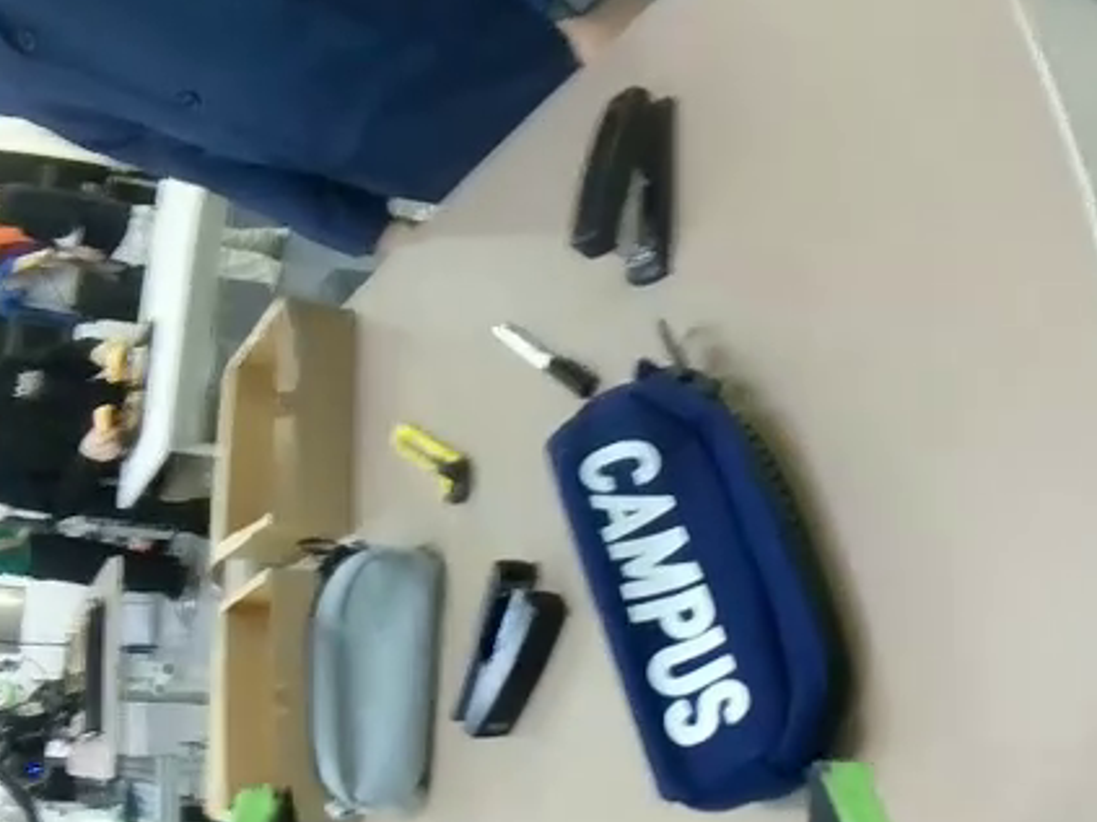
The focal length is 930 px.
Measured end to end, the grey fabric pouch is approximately 20 cm.
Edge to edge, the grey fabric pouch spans 10 cm.
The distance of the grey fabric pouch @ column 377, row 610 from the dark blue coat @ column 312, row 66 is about 43 cm.
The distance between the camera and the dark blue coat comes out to 65 cm.
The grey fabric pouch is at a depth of 70 cm.
